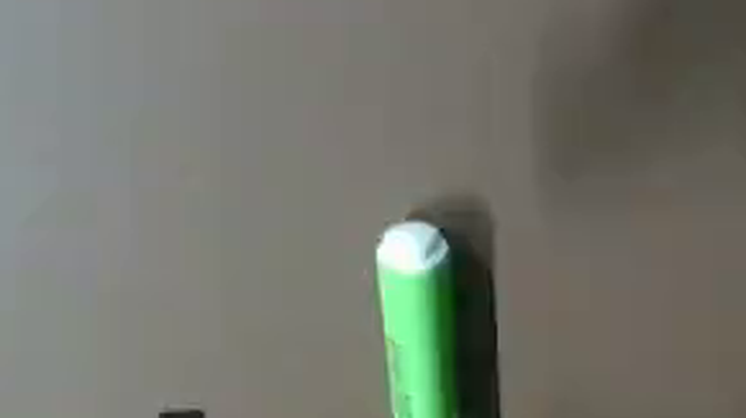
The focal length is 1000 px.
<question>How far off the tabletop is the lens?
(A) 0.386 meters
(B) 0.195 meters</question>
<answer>B</answer>
